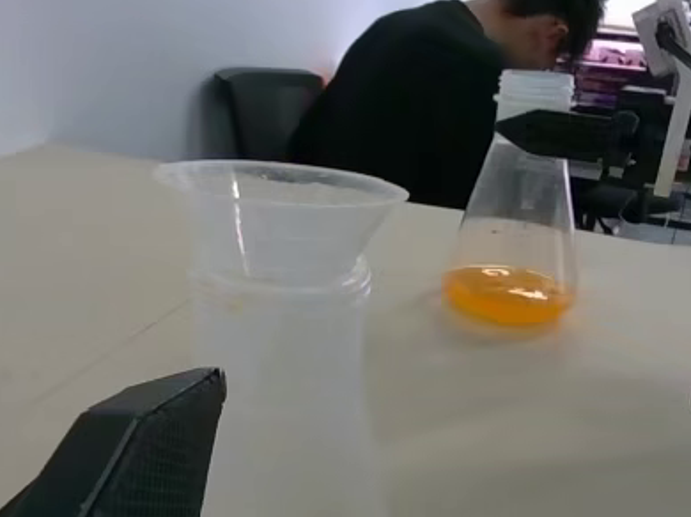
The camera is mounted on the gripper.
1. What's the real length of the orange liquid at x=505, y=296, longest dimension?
Around 3.1 inches, longest side.
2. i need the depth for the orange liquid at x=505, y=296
Roughly 17.0 inches from the viewpoint.
